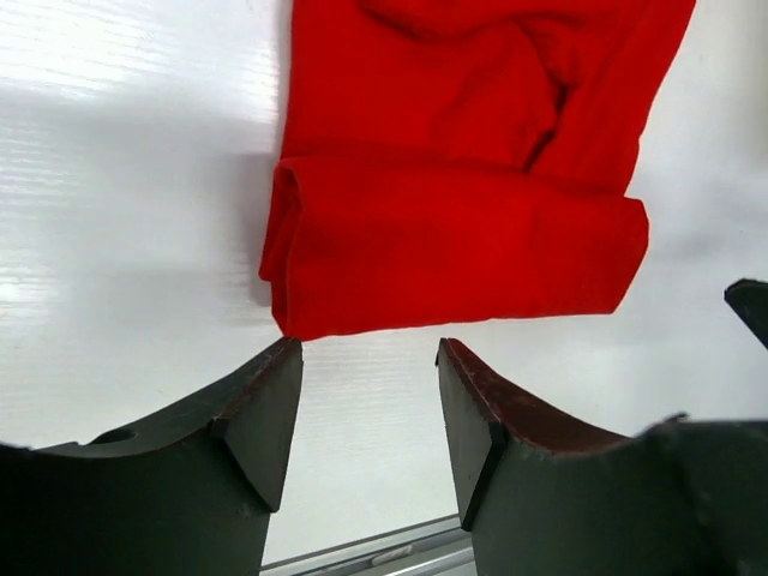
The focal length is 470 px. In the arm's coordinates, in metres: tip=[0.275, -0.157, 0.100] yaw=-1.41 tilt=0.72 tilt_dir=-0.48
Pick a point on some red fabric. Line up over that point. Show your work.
Red fabric: pixel (454, 168)
Where the gripper would land: (309, 294)
Error right in the image ≈ 0.080 m
Error up in the image ≈ 0.048 m
Image right, in the arm's axes = (cos(yaw), sin(yaw)) = (cos(-1.41), sin(-1.41)) = (0.160, -0.987)
Image up, in the arm's axes = (-sin(yaw), cos(yaw)) = (0.987, 0.160)
Move = error right · image right + error up · image up = 0.080 · (0.160, -0.987) + 0.048 · (0.987, 0.160) = (0.060, -0.071) m
Goal = tip + move = (0.275, -0.157) + (0.060, -0.071) = (0.335, -0.228) m
Distance to move = √(0.060² + (-0.071)²) = 0.093 m
Lined up before the move (within 0.02 m)? 0.093 ≥ 0.02, so no
